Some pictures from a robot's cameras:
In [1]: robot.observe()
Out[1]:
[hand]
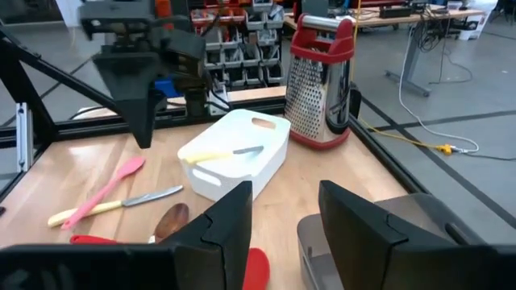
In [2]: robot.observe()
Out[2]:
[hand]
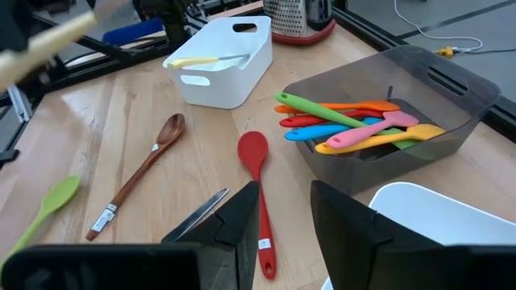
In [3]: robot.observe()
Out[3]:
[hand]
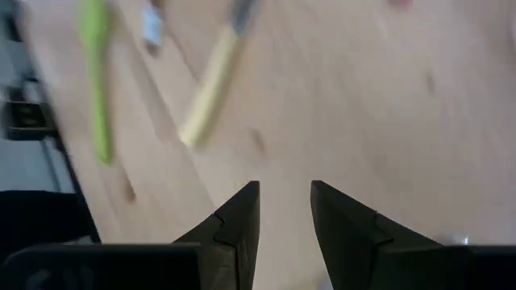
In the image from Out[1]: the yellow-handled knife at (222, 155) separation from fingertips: 37 centimetres
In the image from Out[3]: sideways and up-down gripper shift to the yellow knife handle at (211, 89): left: 6 centimetres and up: 2 centimetres
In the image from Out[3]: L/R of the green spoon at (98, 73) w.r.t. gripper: left
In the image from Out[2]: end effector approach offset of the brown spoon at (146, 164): 26 centimetres
